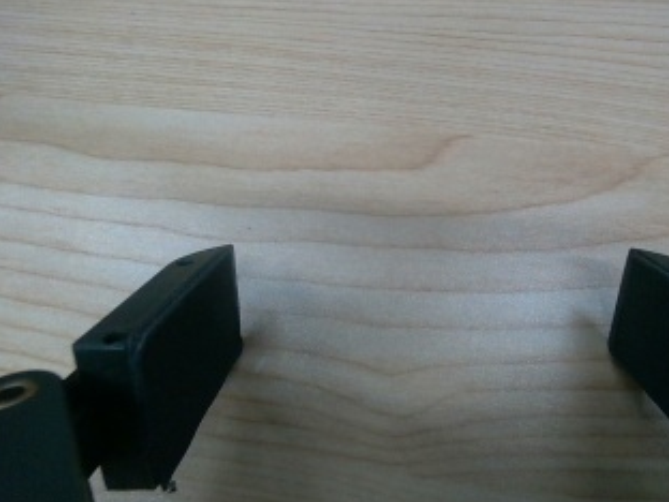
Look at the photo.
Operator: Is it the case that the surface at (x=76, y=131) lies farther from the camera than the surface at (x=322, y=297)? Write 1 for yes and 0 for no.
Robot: 1
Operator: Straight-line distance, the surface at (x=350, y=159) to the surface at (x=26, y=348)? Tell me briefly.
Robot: ~8.7 centimeters
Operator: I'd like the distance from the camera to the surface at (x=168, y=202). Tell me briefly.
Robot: Approximately 12.4 centimeters.
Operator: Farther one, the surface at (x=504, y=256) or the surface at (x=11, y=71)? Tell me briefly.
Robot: I think the surface at (x=11, y=71).
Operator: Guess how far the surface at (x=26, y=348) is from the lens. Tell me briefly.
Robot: 11.0 centimeters.
